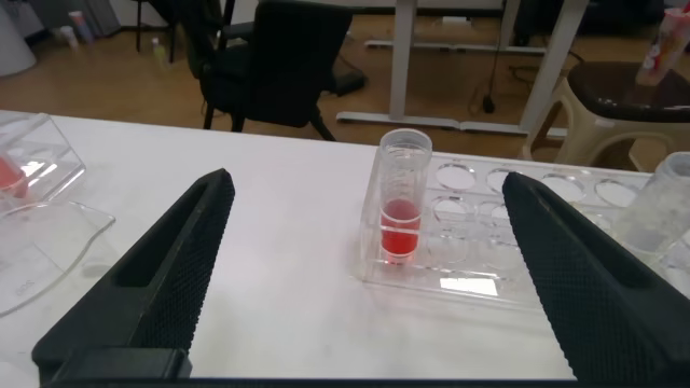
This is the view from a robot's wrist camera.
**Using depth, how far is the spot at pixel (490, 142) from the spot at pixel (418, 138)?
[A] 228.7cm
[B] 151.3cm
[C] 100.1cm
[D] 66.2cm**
[B] 151.3cm

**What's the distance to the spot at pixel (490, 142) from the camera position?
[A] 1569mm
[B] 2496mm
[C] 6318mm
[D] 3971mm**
[A] 1569mm

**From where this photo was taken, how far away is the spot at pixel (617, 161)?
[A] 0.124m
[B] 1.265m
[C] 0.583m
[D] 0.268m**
[B] 1.265m

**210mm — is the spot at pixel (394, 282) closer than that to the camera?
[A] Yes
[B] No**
[B] No

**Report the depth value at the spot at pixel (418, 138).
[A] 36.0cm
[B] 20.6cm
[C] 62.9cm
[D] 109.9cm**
[B] 20.6cm

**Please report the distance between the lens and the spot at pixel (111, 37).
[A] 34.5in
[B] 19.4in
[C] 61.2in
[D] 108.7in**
[D] 108.7in

